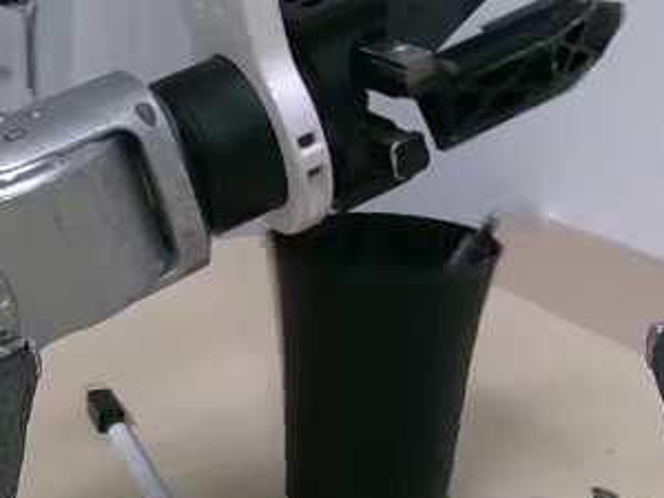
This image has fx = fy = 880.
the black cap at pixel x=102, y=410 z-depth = 0.389 meters
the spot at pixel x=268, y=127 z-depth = 0.238 meters
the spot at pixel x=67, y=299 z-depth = 0.217 meters
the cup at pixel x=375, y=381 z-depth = 0.280 meters
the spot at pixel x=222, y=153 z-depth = 0.234 meters
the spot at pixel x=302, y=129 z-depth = 0.238 meters
